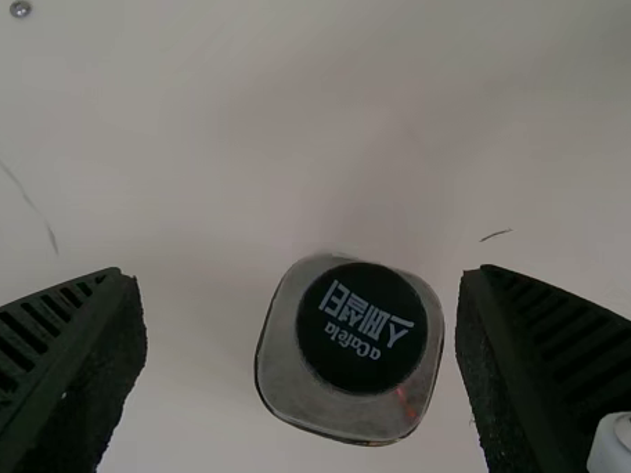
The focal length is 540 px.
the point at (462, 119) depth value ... 35.5 centimeters
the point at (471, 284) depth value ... 11.3 centimeters
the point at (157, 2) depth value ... 37.9 centimeters
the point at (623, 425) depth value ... 6.6 centimeters
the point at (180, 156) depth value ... 34.6 centimeters
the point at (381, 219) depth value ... 33.5 centimeters
